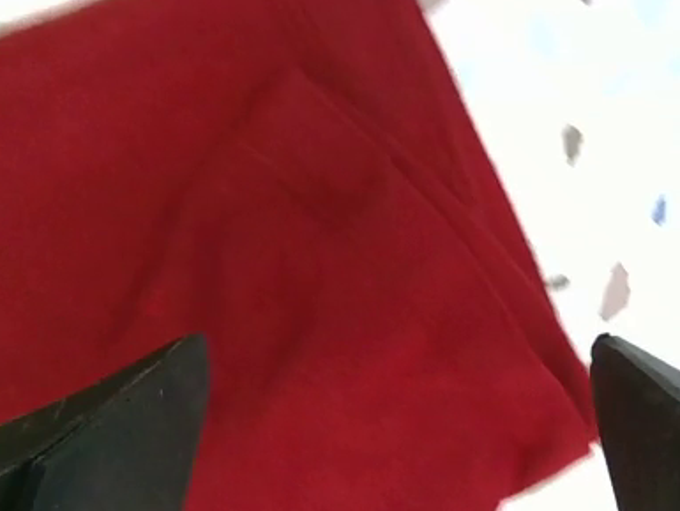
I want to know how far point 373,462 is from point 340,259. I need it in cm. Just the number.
6.8

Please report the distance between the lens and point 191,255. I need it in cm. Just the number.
20.0

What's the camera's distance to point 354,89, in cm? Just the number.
19.7

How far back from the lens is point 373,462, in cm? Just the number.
22.3

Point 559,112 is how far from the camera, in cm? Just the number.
21.2

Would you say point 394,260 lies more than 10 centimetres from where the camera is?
Yes

